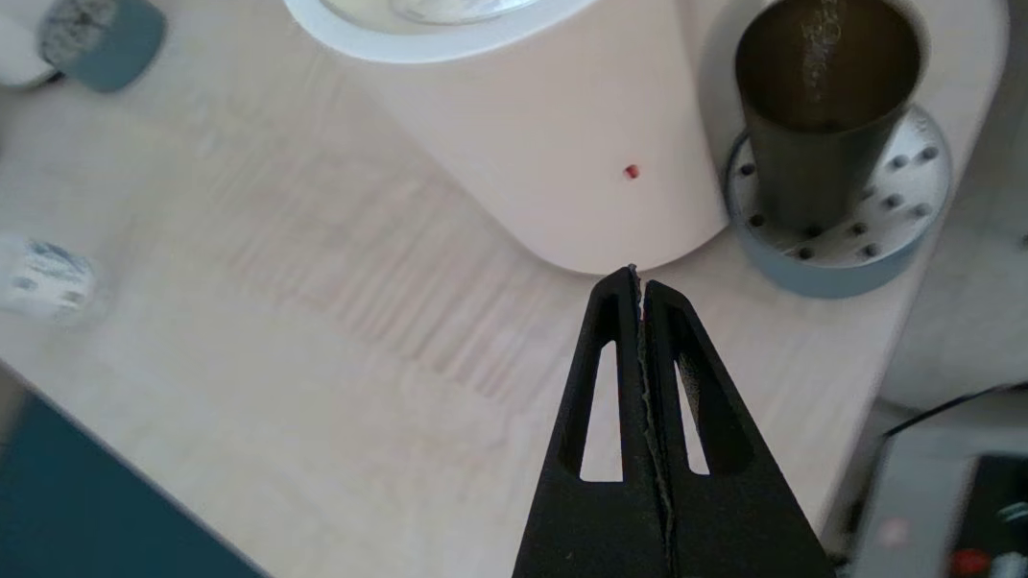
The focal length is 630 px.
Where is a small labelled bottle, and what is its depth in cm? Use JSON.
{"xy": [32, 279], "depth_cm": 53.0}
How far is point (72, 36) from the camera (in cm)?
64.8
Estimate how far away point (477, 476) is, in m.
0.423
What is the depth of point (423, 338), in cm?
46.8
